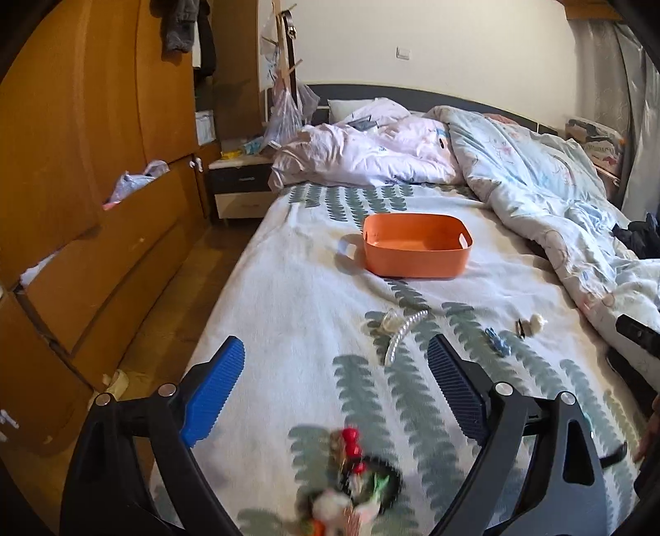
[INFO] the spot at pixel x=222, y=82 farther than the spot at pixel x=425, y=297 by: 83.8 cm
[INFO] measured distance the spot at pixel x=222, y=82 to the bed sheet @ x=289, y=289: 162.3 cm
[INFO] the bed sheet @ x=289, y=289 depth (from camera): 41.0 cm
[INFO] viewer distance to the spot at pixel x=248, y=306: 38.8 cm
